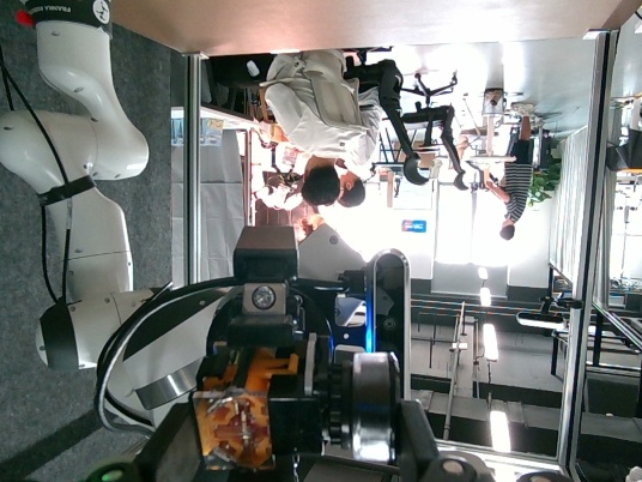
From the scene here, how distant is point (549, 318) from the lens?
1.274m

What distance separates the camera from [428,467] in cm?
11.3

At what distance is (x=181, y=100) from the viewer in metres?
1.540

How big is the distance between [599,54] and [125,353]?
1309 millimetres

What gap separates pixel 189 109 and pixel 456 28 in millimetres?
840

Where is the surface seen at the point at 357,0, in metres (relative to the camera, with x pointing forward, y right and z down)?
(1.021, 0.081, -0.529)

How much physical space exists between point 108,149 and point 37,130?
0.116 m

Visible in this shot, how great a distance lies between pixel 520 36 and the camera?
1230 mm

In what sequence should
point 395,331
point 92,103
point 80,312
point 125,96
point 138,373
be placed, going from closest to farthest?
1. point 395,331
2. point 138,373
3. point 80,312
4. point 92,103
5. point 125,96

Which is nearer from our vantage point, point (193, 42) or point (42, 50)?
point (42, 50)

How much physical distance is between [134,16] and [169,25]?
91 millimetres

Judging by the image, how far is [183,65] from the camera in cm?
149.5

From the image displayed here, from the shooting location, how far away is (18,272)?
1017mm

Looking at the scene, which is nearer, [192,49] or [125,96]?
[125,96]

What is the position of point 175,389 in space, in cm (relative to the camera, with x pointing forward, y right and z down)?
(37.3, -11.7, 11.9)

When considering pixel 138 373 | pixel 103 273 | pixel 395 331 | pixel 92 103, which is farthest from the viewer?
pixel 92 103

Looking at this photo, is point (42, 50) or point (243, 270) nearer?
point (243, 270)

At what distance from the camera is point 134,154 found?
869 millimetres

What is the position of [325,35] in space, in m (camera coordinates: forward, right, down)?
(1.270, 0.012, -0.562)

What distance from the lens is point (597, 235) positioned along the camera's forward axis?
1201 mm

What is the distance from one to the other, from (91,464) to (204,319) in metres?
1.175

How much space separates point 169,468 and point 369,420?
5.9 cm

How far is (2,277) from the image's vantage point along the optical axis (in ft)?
3.216
